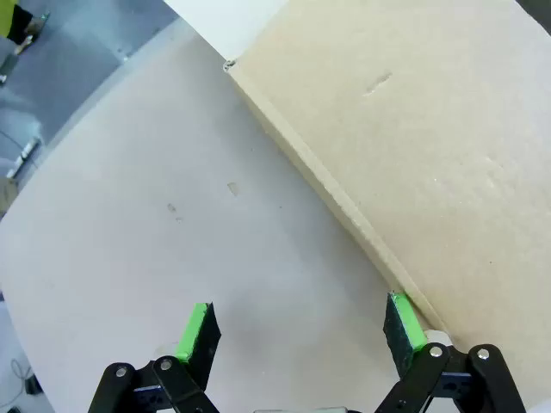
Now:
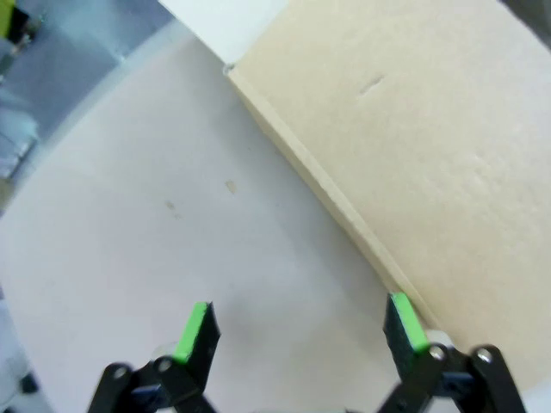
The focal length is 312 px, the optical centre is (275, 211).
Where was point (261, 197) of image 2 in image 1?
[264, 199]
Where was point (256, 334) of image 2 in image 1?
[258, 338]
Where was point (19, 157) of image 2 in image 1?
[22, 157]
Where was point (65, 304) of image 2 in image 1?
[65, 306]
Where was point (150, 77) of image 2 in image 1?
[151, 76]
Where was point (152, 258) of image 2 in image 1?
[153, 261]
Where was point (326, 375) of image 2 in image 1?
[330, 381]
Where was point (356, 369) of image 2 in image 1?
[360, 375]
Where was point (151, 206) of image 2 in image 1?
[152, 207]
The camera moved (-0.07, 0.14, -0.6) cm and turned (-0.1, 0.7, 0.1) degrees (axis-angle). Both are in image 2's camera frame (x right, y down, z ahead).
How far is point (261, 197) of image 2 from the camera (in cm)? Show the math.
Same point in image 1: (264, 199)
Lens distortion: small
Corrected for the turn = (264, 199) rotated by (0.1, -0.7, -0.1) degrees = (260, 198)
Disparity in x = 260 - 261 = -1 px, too small to triangulate
Depth by eye ~ 26.2 cm
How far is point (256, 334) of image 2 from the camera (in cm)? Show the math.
Same point in image 1: (258, 338)
Lens distortion: too large to triangulate
Depth by eye ~ 24.9 cm
